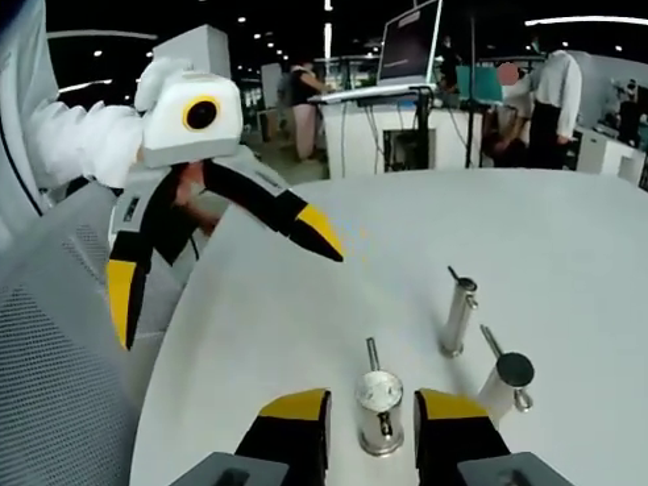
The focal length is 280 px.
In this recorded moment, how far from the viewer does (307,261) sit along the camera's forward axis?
301 millimetres

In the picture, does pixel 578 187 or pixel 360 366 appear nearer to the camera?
pixel 360 366

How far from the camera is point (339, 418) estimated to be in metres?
0.147

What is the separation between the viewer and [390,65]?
709 millimetres

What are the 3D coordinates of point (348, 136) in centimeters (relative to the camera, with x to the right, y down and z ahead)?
(15.6, -75.4, 186.6)

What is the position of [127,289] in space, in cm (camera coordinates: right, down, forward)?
(-10.9, 2.2, 12.3)

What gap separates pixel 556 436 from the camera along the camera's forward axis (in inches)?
3.69

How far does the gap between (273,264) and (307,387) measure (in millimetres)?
161

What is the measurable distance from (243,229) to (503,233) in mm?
355

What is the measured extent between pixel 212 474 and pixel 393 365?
151 mm

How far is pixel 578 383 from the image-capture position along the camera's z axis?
117 mm

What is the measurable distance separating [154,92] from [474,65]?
1.874 meters

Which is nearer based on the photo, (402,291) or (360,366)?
(360,366)

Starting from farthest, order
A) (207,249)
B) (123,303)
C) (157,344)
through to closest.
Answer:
1. (207,249)
2. (157,344)
3. (123,303)

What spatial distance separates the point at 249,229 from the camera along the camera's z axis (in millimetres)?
392

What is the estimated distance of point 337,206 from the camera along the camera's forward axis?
419 millimetres

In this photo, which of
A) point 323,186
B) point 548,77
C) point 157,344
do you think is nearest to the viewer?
point 157,344

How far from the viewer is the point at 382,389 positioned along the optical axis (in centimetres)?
9.8

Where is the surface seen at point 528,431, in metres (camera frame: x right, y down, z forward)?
(0.122, 0.113, 0.106)

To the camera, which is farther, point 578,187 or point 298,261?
point 578,187

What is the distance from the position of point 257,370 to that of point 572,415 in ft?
0.750

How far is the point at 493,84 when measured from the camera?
1.311 meters

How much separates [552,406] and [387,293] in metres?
0.168
